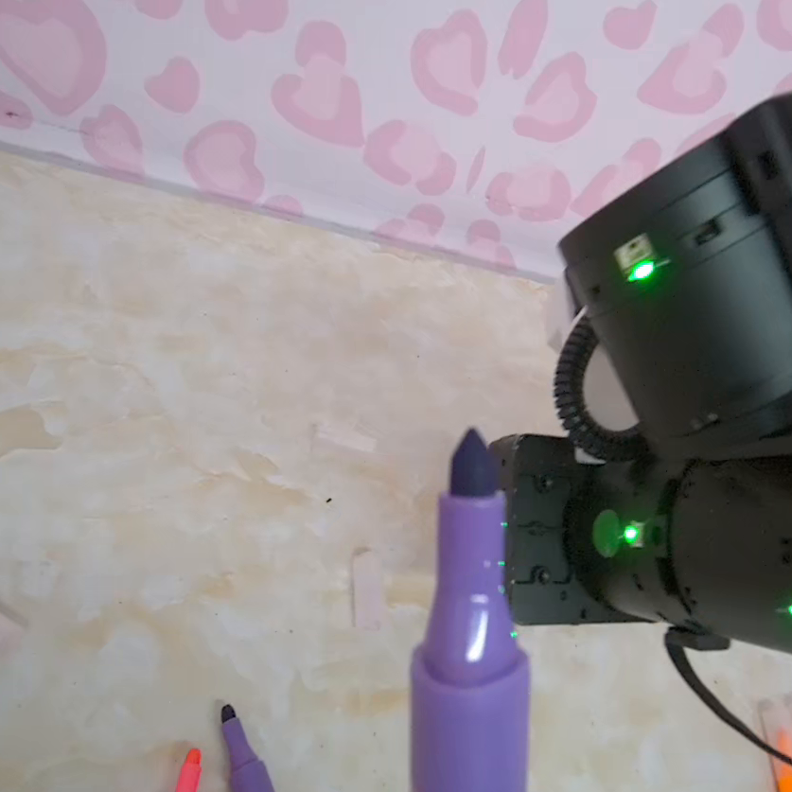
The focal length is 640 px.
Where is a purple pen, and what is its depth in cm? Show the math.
Pixel: (468, 694)
Edge pixels: (411, 736), (529, 736)
Size in pixels = 529 - 411 = 118 px
Real size ~ 1.4 cm
Distance from the camera = focal length * real size / size in pixels = 640 * 1.4 / 118 = 7.6 cm
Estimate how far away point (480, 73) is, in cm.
47.3
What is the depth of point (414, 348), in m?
0.458
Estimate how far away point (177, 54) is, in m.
0.434
